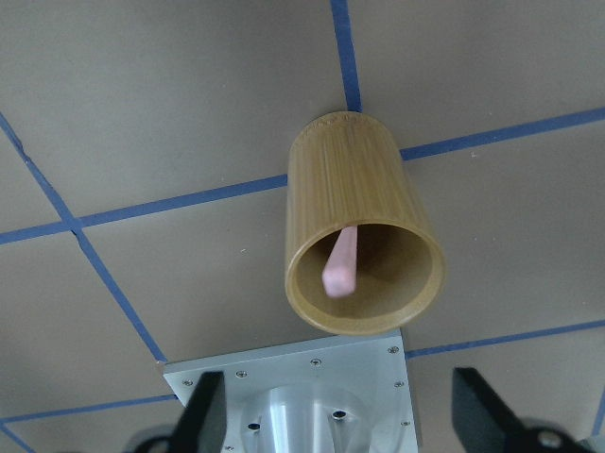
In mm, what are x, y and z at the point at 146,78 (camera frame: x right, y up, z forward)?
(-103, 96, 286)

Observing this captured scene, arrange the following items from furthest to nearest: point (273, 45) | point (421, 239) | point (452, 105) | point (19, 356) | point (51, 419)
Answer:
point (51, 419), point (19, 356), point (452, 105), point (273, 45), point (421, 239)

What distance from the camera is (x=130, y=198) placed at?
1.118 feet

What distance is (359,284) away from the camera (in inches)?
10.66

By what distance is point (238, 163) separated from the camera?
32.4 cm

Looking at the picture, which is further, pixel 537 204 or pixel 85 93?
pixel 537 204

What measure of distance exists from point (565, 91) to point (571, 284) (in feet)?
0.64

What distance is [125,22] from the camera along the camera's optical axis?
26.5 cm

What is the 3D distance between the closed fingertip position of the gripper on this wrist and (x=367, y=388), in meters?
0.34

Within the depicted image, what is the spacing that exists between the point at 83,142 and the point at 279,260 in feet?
0.58

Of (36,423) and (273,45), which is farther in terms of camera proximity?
(36,423)

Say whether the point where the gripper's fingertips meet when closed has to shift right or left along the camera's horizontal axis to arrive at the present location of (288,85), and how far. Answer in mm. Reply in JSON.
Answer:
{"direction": "left", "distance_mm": 22}

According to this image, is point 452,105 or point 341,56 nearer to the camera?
point 341,56

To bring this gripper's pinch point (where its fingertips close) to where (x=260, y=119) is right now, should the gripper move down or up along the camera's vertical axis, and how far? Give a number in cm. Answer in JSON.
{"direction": "up", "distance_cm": 13.2}

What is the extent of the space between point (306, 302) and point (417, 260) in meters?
0.07

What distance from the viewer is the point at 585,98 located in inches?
11.78

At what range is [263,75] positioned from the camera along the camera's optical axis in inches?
11.28

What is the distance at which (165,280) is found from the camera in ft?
1.29

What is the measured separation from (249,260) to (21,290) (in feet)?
0.69

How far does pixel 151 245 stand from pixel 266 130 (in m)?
0.14

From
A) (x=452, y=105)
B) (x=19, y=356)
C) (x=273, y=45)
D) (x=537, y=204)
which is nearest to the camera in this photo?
(x=273, y=45)

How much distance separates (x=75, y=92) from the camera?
29.0cm

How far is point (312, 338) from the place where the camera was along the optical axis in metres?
0.44

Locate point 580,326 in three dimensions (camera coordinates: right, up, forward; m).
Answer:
(0.278, -0.100, 0.440)

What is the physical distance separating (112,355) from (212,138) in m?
0.28

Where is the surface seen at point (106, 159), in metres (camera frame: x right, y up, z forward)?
(-0.144, 0.049, 0.320)

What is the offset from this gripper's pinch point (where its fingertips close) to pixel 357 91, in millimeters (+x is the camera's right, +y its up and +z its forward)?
(24, 148, 134)
